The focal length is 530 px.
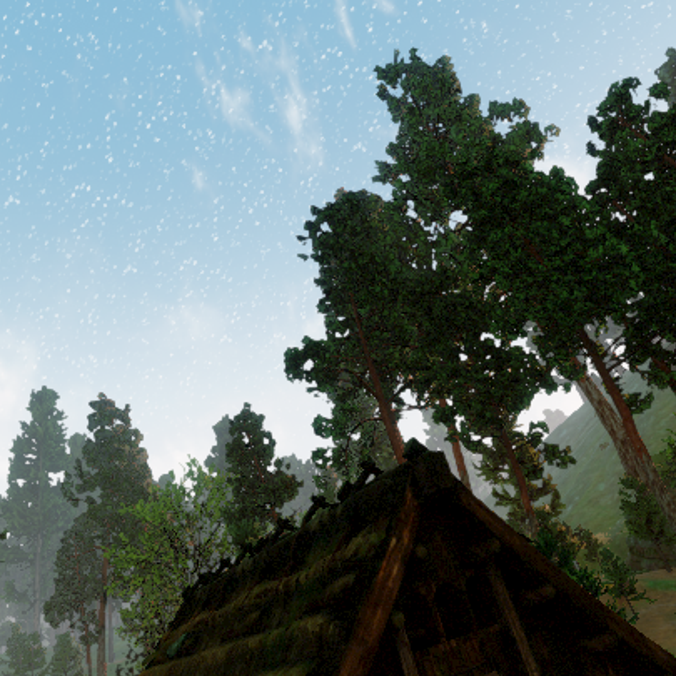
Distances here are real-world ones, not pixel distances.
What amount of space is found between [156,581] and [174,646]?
4829 centimetres

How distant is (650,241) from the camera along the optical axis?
32587mm

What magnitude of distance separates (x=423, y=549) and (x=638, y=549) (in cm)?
4075

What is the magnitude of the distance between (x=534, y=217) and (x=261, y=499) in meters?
35.9

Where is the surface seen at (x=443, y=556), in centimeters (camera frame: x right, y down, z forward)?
(158, 333, 826)

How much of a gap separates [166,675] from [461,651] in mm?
7840

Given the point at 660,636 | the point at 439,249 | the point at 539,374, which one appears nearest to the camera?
the point at 660,636

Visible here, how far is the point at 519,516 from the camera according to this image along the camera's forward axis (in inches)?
2249

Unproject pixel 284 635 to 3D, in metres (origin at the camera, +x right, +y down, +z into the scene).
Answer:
(-0.80, 4.32, 7.75)

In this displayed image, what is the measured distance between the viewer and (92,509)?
71297 mm

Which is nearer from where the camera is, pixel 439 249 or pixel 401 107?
pixel 439 249

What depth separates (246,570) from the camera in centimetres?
1230

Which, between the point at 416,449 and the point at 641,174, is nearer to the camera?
the point at 416,449

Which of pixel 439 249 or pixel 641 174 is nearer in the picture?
pixel 641 174

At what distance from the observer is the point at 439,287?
4046 cm

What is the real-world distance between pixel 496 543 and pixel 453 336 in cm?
3268

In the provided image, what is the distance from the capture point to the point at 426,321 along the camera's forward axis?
1619 inches

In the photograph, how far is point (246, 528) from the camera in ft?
152

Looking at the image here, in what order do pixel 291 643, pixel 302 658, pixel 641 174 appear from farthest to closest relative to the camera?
1. pixel 641 174
2. pixel 291 643
3. pixel 302 658

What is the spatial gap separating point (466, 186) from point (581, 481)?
57.0m

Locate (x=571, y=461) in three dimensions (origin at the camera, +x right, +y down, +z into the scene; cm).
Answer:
(1567, 833, 3722)

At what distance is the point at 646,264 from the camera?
1214 inches

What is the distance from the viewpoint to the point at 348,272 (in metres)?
42.3
